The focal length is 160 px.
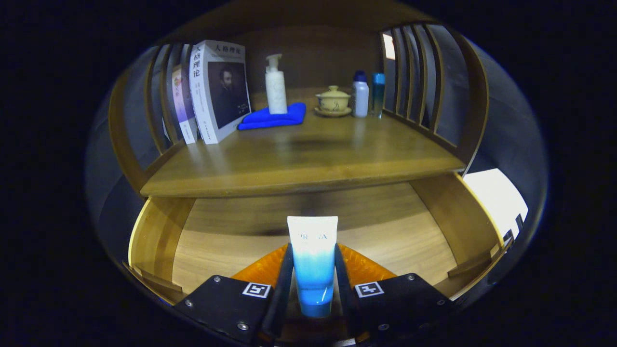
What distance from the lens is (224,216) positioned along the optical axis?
0.25m

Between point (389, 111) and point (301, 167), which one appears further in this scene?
point (389, 111)

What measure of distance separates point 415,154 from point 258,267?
23.8 centimetres

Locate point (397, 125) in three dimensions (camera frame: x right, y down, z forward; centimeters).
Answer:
(19.2, -14.3, 30.2)

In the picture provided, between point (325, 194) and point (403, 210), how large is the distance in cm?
15.0

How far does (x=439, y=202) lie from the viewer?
0.21 metres

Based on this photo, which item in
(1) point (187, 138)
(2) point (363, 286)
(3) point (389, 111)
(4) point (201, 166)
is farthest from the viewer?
(3) point (389, 111)

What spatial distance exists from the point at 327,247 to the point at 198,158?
246mm

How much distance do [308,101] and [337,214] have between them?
37.0cm

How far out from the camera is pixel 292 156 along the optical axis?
19.0 cm

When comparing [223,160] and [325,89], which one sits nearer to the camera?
[223,160]

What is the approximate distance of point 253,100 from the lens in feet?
1.26

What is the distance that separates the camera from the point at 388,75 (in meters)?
0.31

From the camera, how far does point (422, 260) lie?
0.545 ft

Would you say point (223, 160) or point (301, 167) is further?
point (223, 160)

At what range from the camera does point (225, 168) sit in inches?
6.96

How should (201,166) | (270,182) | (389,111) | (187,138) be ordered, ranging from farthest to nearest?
(389,111) → (187,138) → (201,166) → (270,182)

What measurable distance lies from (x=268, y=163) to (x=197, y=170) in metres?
0.11

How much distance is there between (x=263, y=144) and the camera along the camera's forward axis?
8.99 inches

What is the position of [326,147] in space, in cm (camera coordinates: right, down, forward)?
(1.8, -5.0, 20.7)

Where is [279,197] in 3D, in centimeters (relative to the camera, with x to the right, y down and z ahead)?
(-6.1, 3.7, 28.7)

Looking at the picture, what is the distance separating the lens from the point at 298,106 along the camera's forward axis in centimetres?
38.1

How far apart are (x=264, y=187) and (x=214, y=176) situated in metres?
0.07
